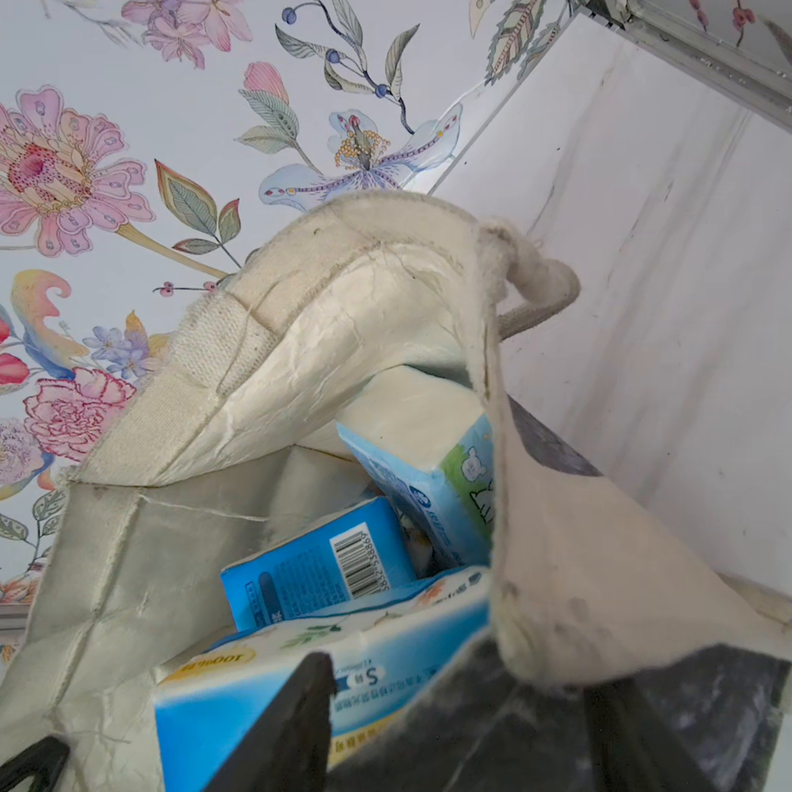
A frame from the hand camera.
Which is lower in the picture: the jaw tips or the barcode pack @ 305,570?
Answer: The jaw tips.
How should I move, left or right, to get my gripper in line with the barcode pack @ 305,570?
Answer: Left.
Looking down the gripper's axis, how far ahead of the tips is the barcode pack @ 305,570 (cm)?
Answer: Roughly 12.3 centimeters.
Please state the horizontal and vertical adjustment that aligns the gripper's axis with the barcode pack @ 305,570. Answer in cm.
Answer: Left by 7.9 centimeters; down by 9.1 centimeters.
